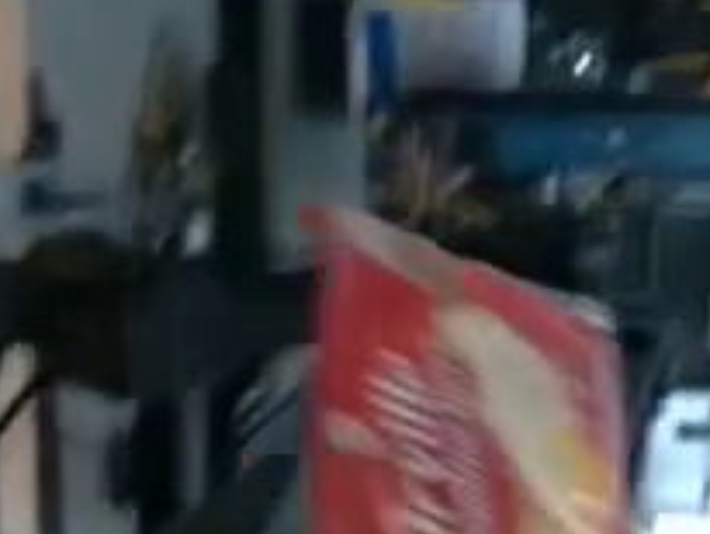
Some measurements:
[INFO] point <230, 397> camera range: 108 centimeters
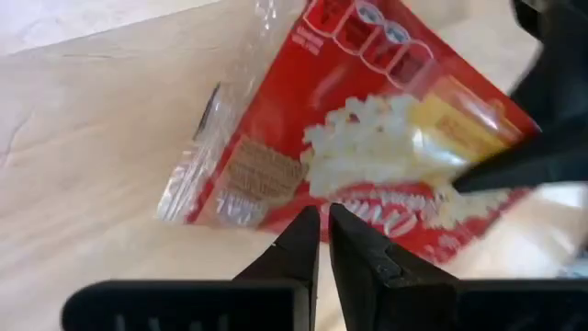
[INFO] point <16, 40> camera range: 9 centimeters
